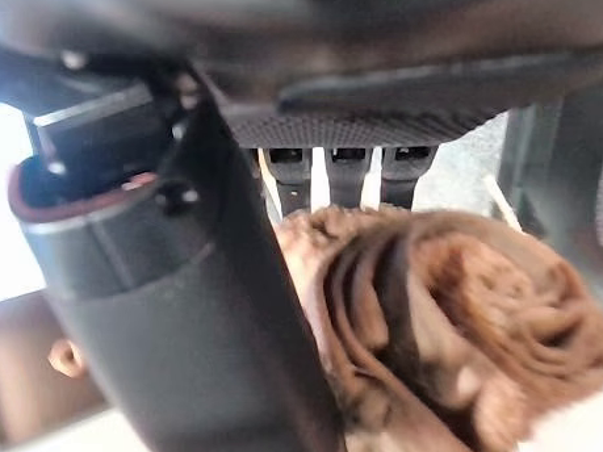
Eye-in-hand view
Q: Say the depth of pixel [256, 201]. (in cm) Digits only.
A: 7.3
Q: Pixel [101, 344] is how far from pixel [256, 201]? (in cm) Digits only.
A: 3.5
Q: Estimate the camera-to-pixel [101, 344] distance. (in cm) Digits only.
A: 6.5
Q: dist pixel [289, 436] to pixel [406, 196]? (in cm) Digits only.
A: 8.9
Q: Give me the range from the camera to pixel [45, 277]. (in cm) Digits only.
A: 6.1
